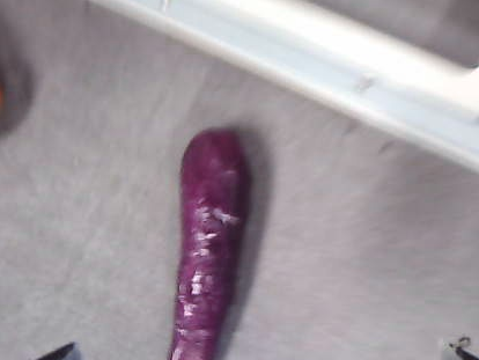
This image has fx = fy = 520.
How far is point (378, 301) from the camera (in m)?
0.317
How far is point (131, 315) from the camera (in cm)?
33.8
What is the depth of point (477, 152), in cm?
31.1
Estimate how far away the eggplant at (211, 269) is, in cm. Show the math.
Actual size ≈ 3.4 cm
Endpoints: (178, 267), (236, 272)
Size in the image = √((236 − 178)² + (272 − 267)²) = 58 px
Depth = focal length × actual size / size in the image = 520 × 3.4 / 58 = 30.5 cm
